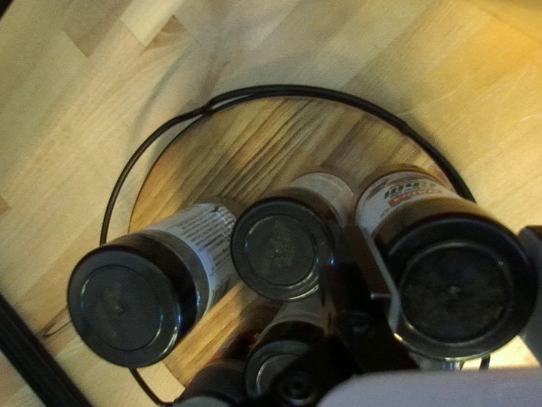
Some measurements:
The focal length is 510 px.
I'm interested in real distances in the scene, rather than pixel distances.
est. distance the point at (338, 8) to the point at (507, 100): 11.1 cm
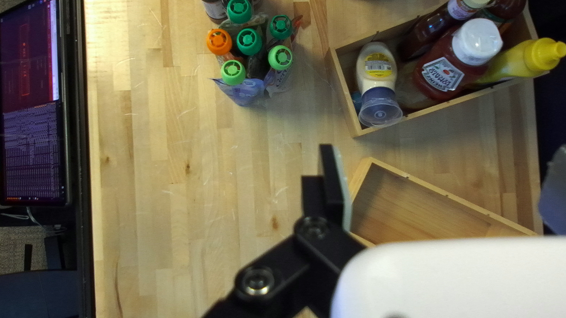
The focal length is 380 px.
est. distance the point at (4, 39) to the point at (394, 15): 70.6 cm
